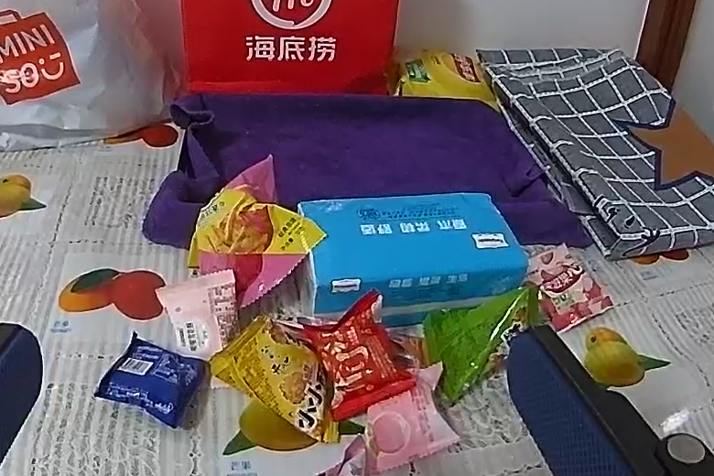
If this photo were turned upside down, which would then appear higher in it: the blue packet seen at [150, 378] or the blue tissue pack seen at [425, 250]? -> the blue packet
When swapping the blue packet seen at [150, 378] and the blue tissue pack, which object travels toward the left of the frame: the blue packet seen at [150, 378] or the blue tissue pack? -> the blue tissue pack
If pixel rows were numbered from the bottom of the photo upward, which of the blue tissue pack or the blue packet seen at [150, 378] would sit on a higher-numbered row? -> the blue tissue pack
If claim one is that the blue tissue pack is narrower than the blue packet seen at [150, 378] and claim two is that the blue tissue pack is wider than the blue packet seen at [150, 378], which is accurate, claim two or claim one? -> claim two
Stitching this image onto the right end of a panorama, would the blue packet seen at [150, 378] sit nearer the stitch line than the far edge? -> yes
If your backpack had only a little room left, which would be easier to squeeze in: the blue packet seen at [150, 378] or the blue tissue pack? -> the blue packet
